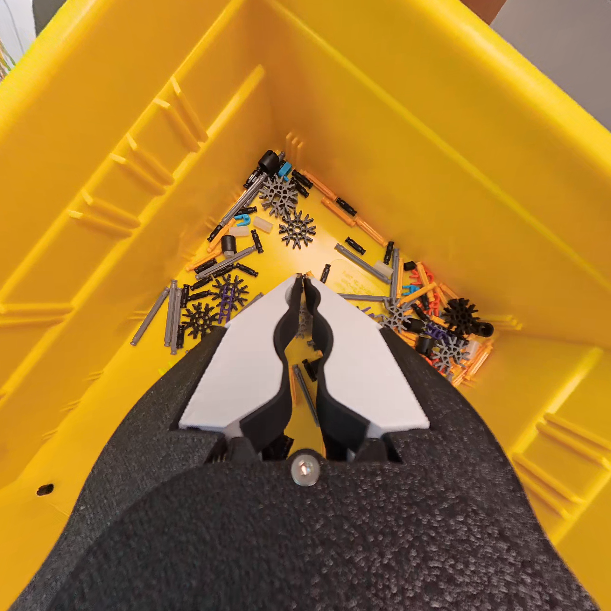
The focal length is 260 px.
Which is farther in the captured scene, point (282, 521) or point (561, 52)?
point (561, 52)

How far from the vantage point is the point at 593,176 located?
0.216 feet

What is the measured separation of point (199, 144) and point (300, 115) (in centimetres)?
4.9

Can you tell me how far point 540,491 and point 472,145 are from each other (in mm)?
131

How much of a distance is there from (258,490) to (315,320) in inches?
2.60

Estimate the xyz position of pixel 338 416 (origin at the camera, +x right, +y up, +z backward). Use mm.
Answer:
(9, -30, -69)

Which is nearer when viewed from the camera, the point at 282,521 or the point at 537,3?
the point at 282,521

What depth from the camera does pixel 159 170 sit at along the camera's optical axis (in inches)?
3.89

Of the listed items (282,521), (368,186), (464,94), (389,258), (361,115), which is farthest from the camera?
(389,258)

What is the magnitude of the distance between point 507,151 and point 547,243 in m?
0.04

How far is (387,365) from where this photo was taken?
0.08 m

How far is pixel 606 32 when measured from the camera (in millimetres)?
162

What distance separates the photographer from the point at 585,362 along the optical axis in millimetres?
116

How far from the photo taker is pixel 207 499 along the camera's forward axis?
0.05 m

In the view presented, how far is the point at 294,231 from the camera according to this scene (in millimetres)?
155

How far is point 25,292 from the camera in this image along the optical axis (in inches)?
3.50

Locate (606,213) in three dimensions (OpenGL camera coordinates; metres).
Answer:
(0.083, 0.025, -0.071)
